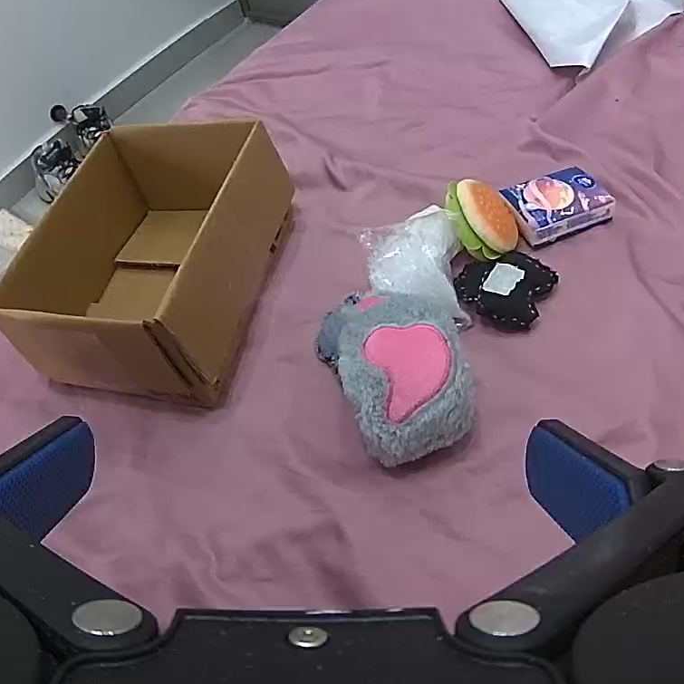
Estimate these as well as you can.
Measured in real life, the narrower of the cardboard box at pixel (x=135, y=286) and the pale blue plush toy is the pale blue plush toy.
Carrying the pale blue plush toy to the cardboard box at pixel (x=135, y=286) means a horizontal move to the left in the frame.
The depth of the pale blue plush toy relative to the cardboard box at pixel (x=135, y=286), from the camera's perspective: closer.
